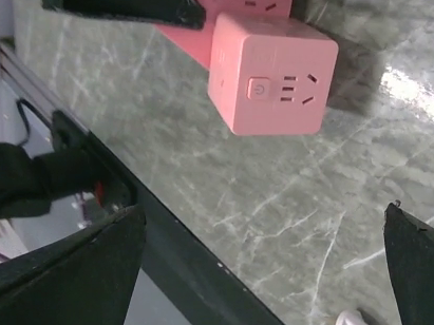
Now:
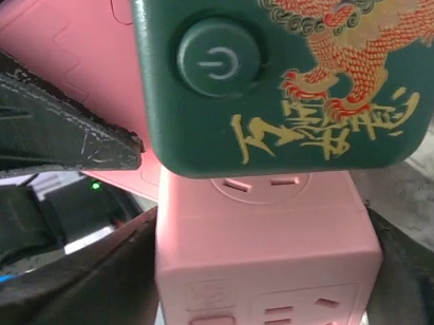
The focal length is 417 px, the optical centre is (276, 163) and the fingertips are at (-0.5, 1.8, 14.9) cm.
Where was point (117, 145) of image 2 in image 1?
[196, 9]
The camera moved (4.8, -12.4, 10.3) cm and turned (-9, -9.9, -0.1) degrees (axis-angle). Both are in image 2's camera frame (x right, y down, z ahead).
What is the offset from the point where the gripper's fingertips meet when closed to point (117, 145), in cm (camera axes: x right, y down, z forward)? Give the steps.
In image 1: (196, 9)
Lens distortion: small
With the camera's turn undone = (196, 9) rotated by (9, 9.9, 0.1) degrees = (266, -67)
Shift in y = -67 - 145 = -212 px
Pixels from centre = -67 - 163 = -230 px
Depth = (focal length * move down - pixels from centre * move ahead) / shift = (417 * (-12.4) - (-230) * 10.3) / (-212) = (-5170.8 - (-2369)) / (-212) = -2801.8 / (-212) = 13.2 cm
Right of the camera = (x - centre x) * depth / focal length = (117 - 276) * 13.2 / 417 = -5.0 cm
Down from the camera = (y - centre y) * depth / focal length = (145 - 163) * 13.2 / 417 = -0.6 cm
From the fingertips = (right, down, depth) - fingertips = (-5.0, -0.6, 13.2) - (-0.5, 1.8, 14.9) = (-4.5, -2.4, -1.7) cm
Would the fingertips close on that exact spot? no
